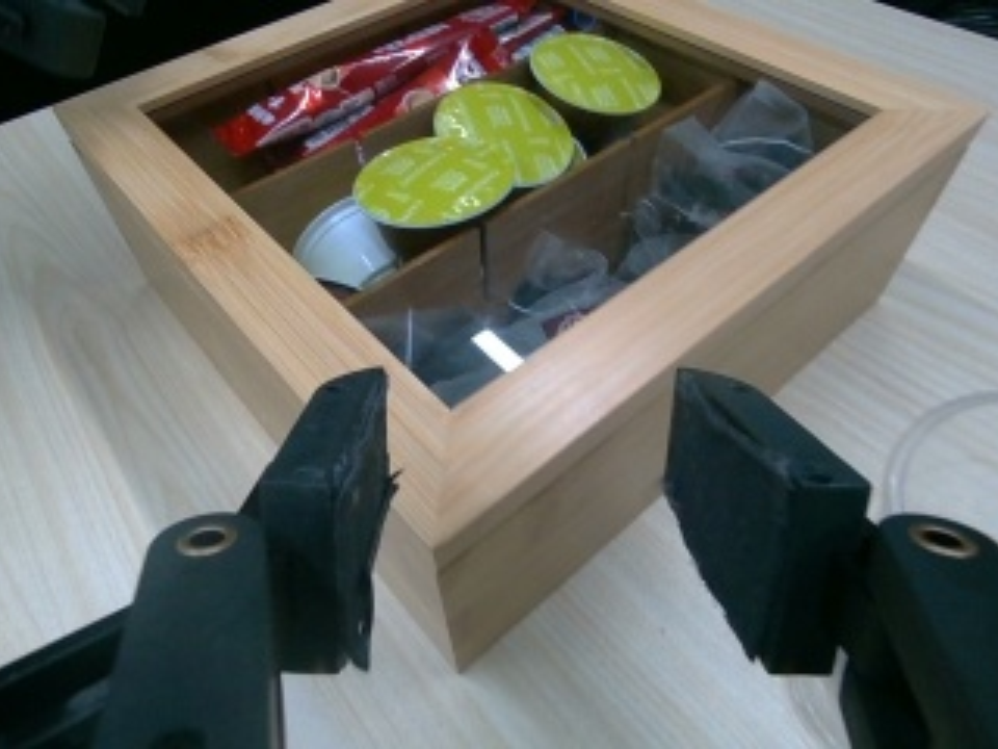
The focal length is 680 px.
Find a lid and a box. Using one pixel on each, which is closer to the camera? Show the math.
Lid: pixel (594, 70), depth: about 26.8 cm
Box: pixel (531, 463), depth: about 14.3 cm
Compare the depths: 14.3 < 26.8
Answer: box
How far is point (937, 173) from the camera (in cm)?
22.0
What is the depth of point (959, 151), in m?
0.221
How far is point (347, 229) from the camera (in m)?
0.241
